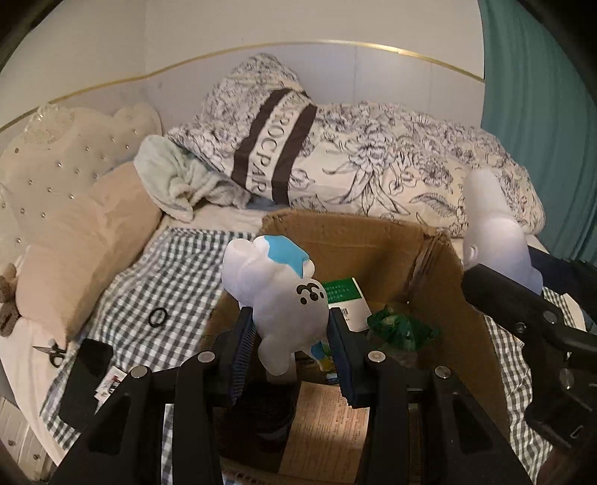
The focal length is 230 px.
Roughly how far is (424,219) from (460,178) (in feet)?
0.604

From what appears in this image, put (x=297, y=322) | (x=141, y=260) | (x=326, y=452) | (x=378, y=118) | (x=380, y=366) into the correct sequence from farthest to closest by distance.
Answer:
(x=378, y=118) → (x=141, y=260) → (x=326, y=452) → (x=297, y=322) → (x=380, y=366)

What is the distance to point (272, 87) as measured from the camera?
20.78 inches

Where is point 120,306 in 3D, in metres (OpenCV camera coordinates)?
(-0.300, 0.089, 0.320)

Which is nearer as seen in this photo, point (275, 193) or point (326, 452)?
point (326, 452)

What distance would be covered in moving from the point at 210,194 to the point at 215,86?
493 millimetres

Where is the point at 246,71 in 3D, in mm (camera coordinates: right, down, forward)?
(-158, -667, 620)

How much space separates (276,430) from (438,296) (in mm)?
234

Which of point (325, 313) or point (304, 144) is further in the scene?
point (304, 144)

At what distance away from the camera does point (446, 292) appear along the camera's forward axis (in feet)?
0.714

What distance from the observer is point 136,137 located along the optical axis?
1.035 meters

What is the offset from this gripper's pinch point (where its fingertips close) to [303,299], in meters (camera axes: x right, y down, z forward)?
(0.006, -0.015, -0.026)

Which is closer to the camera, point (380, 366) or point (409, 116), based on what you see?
point (380, 366)

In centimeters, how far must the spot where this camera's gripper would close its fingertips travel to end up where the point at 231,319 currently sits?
7.5

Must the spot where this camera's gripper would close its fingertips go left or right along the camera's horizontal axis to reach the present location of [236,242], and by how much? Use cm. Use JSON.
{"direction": "left", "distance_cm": 2.6}

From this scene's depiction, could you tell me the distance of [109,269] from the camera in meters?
0.345

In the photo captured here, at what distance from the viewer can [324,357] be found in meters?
0.112

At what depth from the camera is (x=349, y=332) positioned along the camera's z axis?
0.310 ft

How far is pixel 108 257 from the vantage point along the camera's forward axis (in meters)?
0.348

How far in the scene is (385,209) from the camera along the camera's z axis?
453mm

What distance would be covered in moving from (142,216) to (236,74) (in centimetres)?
59.3

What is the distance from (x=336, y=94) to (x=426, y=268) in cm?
106.7

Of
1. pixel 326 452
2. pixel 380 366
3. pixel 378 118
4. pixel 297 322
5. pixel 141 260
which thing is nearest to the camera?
pixel 380 366

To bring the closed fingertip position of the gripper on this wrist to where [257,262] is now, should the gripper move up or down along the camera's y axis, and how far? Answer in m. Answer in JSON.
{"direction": "up", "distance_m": 0.032}

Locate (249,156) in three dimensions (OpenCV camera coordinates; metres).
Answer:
(-0.086, -0.211, 0.450)

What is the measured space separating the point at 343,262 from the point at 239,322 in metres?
0.232

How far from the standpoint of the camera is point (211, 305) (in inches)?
13.93
